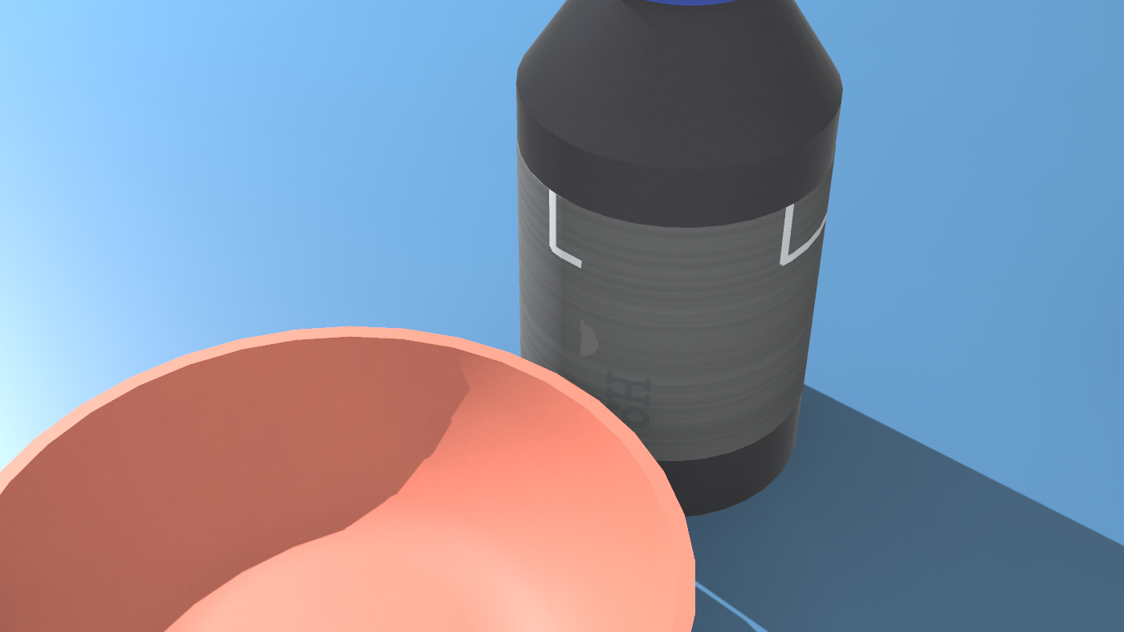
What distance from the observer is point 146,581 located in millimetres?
269

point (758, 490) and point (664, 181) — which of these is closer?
point (664, 181)

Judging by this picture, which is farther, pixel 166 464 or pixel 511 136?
pixel 511 136

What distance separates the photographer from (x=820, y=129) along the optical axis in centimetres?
25.0

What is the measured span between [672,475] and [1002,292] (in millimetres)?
105

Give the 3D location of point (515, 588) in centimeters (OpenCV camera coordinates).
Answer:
(-0.8, 4.8, 27.0)

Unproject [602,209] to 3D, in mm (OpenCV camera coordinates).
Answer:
(7, -17, 250)

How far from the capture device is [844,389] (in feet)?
1.047

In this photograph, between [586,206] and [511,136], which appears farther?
[511,136]

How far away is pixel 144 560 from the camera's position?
27.1cm

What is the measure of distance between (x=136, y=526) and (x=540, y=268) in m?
0.085

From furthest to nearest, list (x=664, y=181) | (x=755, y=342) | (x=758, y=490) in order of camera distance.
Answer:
(x=758, y=490) > (x=755, y=342) > (x=664, y=181)

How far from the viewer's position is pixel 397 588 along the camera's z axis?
0.272 meters

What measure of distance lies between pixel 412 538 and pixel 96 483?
0.185 feet

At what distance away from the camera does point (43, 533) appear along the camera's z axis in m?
0.260

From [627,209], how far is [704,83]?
2.4 centimetres

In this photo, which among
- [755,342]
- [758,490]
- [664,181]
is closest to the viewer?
[664,181]

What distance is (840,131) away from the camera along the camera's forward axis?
1.301 feet

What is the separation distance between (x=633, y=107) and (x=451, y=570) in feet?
0.296

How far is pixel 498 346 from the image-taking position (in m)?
0.330

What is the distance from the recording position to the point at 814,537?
0.942ft

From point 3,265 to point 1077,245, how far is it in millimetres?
246

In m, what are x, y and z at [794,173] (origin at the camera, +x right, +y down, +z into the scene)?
(0.038, -0.023, 0.250)
